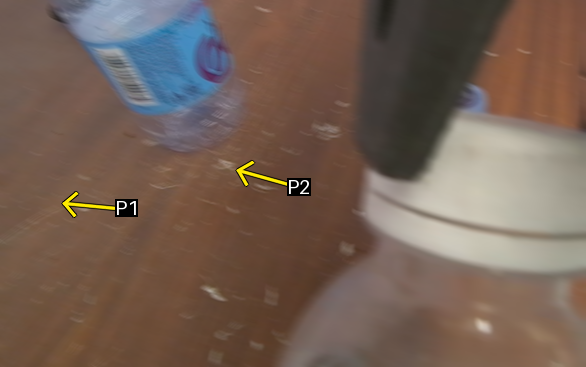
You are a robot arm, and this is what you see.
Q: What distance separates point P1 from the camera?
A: 32.8 centimeters
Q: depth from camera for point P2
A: 29.8 centimeters
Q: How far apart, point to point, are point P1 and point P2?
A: 11.4 centimeters
